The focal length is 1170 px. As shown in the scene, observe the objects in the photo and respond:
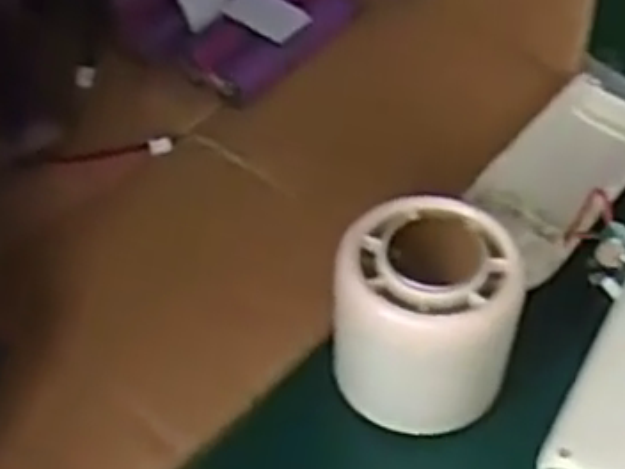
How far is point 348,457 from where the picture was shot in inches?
14.47

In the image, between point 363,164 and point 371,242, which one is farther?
point 363,164

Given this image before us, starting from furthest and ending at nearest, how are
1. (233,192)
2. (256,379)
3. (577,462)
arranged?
(233,192) → (256,379) → (577,462)

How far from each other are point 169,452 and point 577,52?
213 millimetres

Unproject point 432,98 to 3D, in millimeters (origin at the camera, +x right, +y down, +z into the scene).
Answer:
(45, -52, 445)

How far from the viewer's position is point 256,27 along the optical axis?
46.1 cm

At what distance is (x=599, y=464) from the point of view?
1.086 ft

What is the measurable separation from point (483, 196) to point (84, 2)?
0.184 m

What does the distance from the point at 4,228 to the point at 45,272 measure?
0.076 ft

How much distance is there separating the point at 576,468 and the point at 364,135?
160mm

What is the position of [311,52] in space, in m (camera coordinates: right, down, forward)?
(0.000, -0.070, 0.458)

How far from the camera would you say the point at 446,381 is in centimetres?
35.0

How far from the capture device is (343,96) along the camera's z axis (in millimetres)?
448

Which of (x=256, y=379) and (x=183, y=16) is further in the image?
(x=183, y=16)

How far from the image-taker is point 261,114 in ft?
1.481

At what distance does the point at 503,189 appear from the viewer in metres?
0.410

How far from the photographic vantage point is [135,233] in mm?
418

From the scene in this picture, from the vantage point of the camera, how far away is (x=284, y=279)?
0.406 m

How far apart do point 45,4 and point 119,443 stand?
19.3 centimetres

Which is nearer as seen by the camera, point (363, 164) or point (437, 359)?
point (437, 359)

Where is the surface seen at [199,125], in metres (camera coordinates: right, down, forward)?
(-0.042, -0.041, 0.456)

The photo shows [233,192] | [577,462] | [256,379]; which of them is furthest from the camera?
[233,192]

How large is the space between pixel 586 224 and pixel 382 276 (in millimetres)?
88
